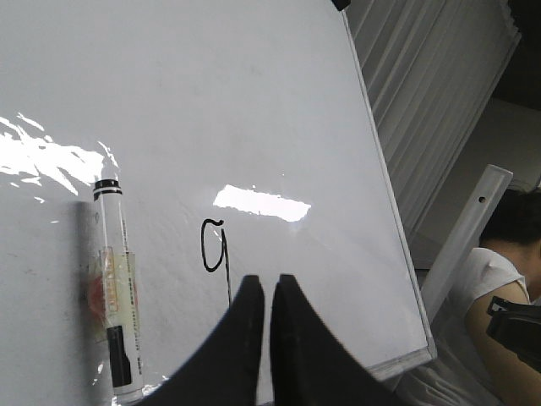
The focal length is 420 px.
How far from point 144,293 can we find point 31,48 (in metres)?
0.158

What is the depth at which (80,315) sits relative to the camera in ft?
0.713

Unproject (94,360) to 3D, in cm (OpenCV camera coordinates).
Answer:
(-9.0, 8.9, 21.5)

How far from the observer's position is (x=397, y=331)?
0.542 meters

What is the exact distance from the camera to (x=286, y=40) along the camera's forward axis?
1.823 ft

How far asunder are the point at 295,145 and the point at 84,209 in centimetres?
27.9

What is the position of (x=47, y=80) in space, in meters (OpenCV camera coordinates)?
(-0.131, -0.062, 0.248)

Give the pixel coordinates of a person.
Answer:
(499,280)

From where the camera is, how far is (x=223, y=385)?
0.066m

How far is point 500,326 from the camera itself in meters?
0.336

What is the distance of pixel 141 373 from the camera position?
234 mm

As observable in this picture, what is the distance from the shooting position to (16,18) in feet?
0.802

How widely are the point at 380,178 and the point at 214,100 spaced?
0.403 meters

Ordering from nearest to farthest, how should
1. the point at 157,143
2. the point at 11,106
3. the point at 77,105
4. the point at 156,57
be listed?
the point at 11,106 < the point at 77,105 < the point at 157,143 < the point at 156,57

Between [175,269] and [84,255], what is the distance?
6.3cm

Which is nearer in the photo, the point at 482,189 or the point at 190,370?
the point at 190,370

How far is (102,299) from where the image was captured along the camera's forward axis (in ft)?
0.709

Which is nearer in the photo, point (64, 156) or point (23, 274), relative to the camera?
point (23, 274)
